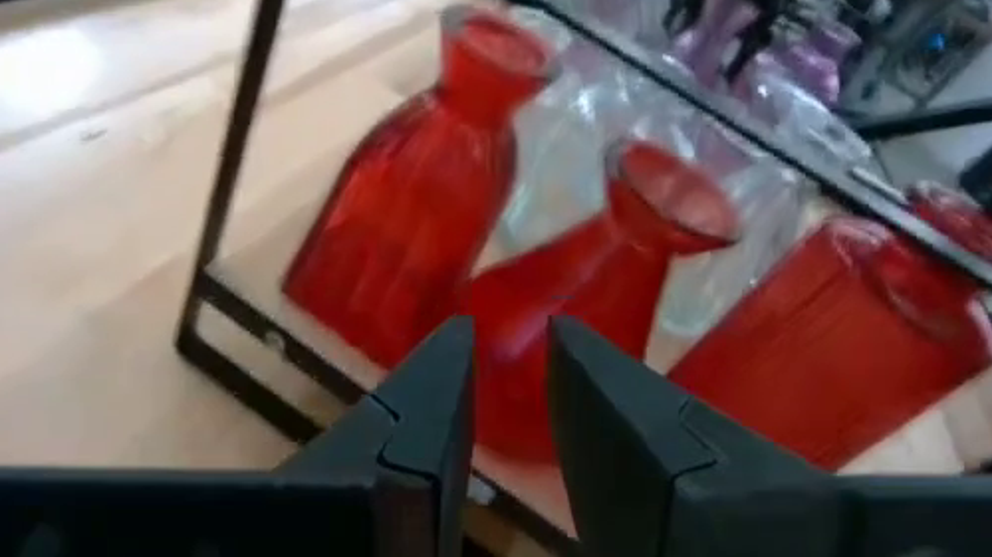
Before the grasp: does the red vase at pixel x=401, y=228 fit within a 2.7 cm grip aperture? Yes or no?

No.

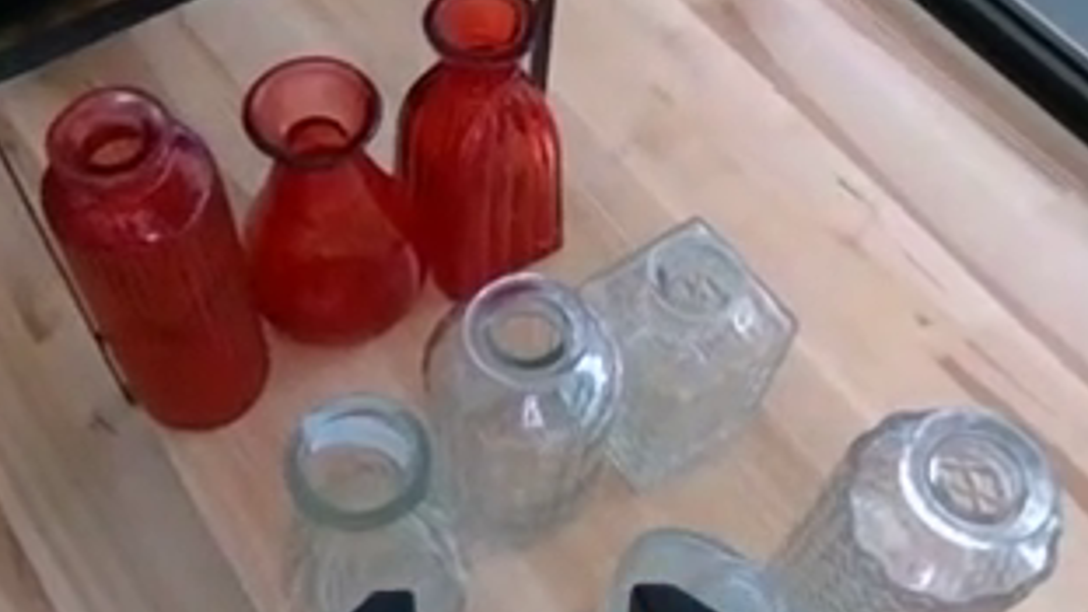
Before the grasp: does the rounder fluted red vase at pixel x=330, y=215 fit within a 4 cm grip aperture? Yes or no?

No.

